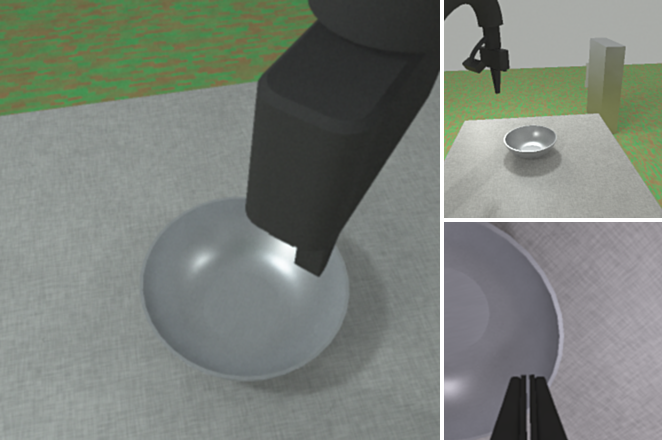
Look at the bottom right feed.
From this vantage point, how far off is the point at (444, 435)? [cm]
34.0cm
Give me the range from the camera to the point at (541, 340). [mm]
332mm
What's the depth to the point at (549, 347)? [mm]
323mm
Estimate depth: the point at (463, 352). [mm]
363mm
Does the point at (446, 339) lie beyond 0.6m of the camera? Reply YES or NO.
NO
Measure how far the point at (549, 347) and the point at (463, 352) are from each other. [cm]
8.5cm
